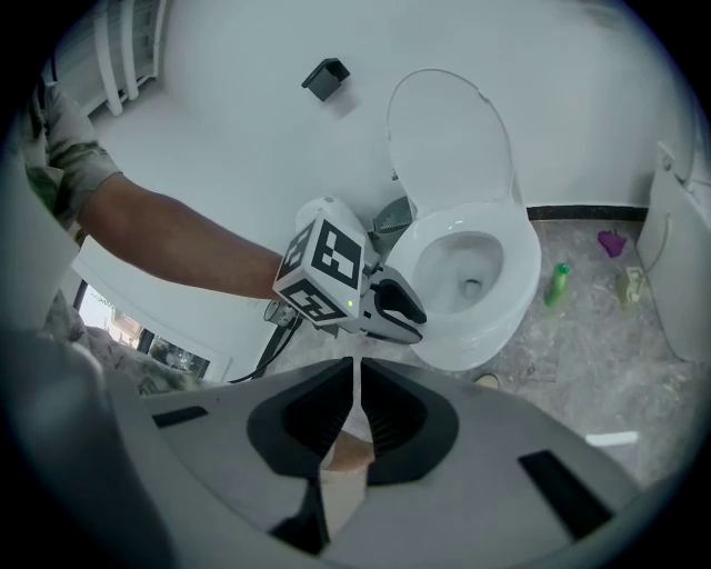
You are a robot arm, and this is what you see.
**Question:** What is the depth value of pixel (480, 232)? A rough figure will do. Answer in a sentence.
**Answer:** The distance from the camera to pixel (480, 232) comes out to 490 millimeters.

**Question:** Estimate the distance that separates pixel (293, 299) and pixel (316, 171). A rough figure will do. Answer in a sentence.
**Answer:** The straight-line distance between pixel (293, 299) and pixel (316, 171) is 1289 millimeters.

**Question:** What distance separates pixel (316, 171) from the camera? A rough figure will do. Answer in a sentence.
**Answer:** The scene depth at pixel (316, 171) is 1127 millimeters.

